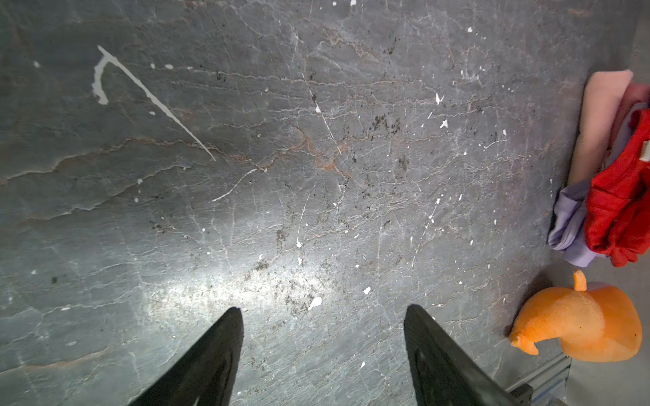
closest between the worktop @ 281,158 and the spot at pixel 152,214: the spot at pixel 152,214
the spot at pixel 385,241/the spot at pixel 120,109 farther from lens: the spot at pixel 385,241
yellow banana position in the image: not found
real distance the spot at pixel 555,110 to the spot at pixel 320,52: 38 centimetres
